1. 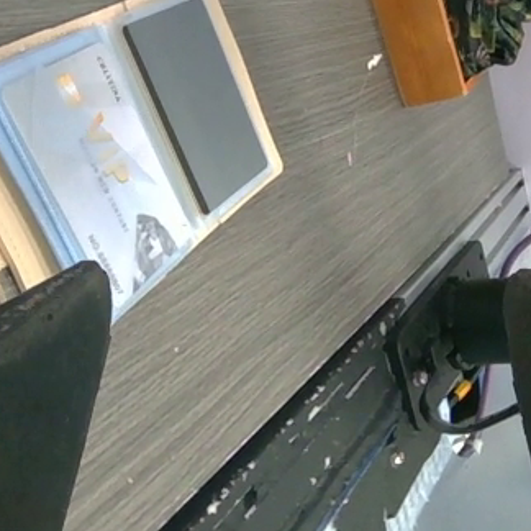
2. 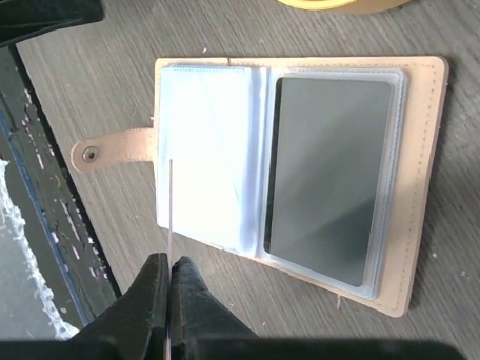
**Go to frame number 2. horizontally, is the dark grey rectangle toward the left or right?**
right

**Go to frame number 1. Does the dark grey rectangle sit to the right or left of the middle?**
left

